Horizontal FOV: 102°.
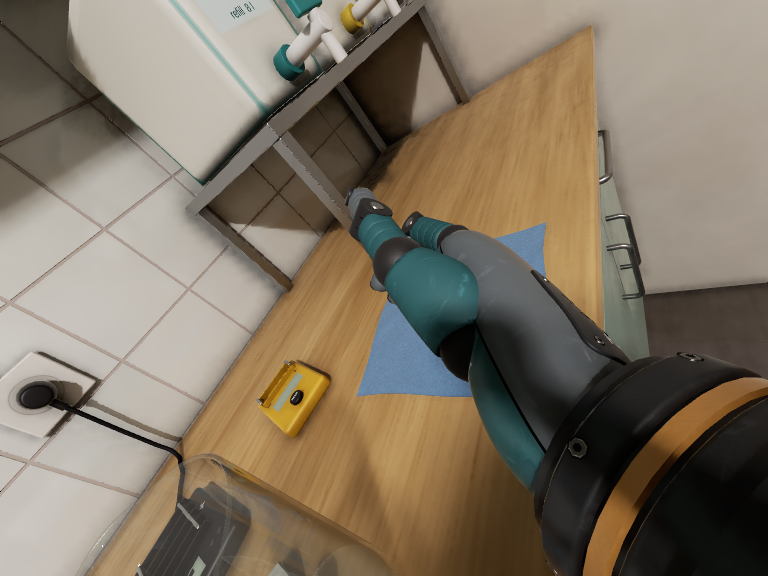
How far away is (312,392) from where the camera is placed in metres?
0.367

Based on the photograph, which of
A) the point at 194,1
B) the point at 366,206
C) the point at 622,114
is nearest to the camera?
the point at 366,206

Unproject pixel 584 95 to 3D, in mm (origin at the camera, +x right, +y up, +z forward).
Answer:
(305, 292, 474)

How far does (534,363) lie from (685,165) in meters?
1.064

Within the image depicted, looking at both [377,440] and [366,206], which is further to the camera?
[377,440]

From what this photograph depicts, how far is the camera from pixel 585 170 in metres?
0.359

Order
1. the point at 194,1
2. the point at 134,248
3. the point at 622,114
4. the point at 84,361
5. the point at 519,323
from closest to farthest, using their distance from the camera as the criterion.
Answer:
the point at 519,323, the point at 194,1, the point at 84,361, the point at 134,248, the point at 622,114

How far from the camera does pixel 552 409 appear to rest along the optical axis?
68 mm

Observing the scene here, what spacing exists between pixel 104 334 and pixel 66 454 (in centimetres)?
16.7

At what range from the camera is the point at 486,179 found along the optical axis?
1.596ft

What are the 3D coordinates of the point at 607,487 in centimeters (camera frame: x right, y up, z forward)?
(3.8, -3.4, 5.3)

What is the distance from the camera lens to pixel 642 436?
5.3 cm

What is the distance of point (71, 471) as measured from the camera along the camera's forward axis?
1.430 feet

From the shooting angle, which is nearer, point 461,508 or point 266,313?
point 461,508

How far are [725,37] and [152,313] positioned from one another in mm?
1180

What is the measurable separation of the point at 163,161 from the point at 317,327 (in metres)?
0.425

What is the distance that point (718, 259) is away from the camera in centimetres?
93.5

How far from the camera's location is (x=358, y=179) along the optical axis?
3.105ft

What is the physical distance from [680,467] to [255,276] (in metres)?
0.701

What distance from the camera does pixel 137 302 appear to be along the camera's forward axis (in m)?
0.516

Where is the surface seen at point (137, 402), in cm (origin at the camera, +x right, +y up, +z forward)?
(-39.4, -18.3, 49.8)

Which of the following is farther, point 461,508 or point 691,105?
point 691,105

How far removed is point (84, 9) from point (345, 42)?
0.335m
